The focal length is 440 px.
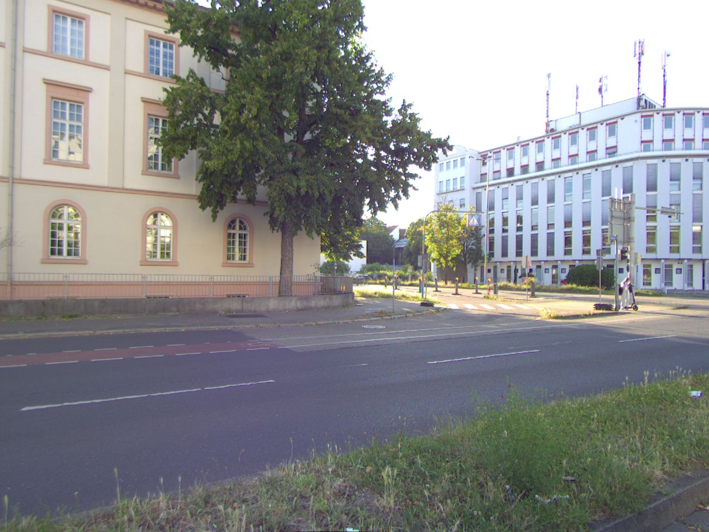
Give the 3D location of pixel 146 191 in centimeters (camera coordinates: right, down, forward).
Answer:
(-904, -310, 1856)

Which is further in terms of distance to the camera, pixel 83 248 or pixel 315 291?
pixel 315 291

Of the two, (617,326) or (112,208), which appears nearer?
(617,326)

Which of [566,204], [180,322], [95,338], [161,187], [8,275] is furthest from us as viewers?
[566,204]

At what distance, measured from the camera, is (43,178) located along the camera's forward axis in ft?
54.4

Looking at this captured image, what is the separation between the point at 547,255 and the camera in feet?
207

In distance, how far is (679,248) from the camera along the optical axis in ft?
177

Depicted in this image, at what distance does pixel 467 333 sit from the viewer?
11.7 metres

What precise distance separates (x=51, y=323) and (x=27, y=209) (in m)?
7.22

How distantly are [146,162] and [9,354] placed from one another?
42.8ft

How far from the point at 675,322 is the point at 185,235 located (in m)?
19.1

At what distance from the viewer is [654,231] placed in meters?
54.3

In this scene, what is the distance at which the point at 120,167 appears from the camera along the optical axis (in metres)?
18.1

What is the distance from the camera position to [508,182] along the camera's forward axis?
2686 inches

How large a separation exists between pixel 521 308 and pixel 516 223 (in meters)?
50.6

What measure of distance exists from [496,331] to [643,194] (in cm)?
5370

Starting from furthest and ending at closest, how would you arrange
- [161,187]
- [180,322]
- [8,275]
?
1. [161,187]
2. [8,275]
3. [180,322]

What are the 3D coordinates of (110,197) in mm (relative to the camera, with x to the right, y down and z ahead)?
(-10244, -2762, 17847)

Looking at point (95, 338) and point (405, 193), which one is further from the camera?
point (405, 193)

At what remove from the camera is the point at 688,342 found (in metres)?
10.2

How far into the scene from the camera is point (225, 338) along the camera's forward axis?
10.4 m

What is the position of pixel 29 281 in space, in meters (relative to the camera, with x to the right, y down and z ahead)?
(-12.55, 0.57, 16.28)

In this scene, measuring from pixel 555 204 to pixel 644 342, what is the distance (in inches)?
2262
